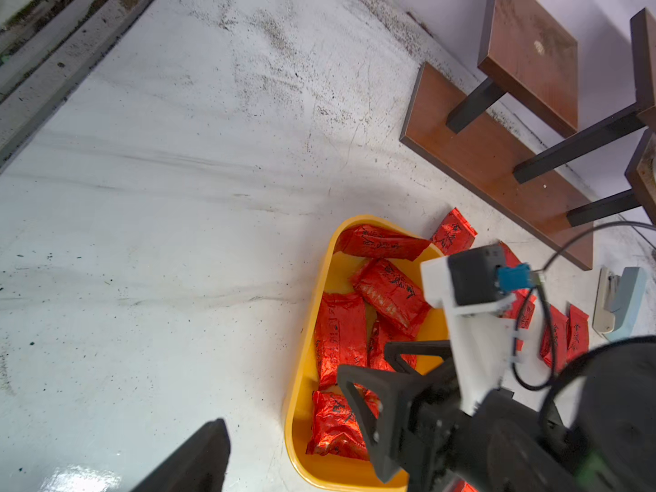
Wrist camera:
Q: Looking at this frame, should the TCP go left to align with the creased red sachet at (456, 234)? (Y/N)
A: N.
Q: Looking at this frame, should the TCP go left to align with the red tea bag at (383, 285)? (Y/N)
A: N.
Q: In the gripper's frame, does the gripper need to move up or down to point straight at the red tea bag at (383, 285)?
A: Down.
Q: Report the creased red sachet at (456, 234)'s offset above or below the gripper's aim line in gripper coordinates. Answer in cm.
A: Down 7.0 centimeters.
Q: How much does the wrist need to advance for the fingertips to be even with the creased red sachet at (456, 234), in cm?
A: About 35.0 centimeters.
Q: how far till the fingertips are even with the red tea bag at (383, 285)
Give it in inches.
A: 9.9 inches.
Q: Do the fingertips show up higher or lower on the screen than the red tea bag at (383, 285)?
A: Lower.
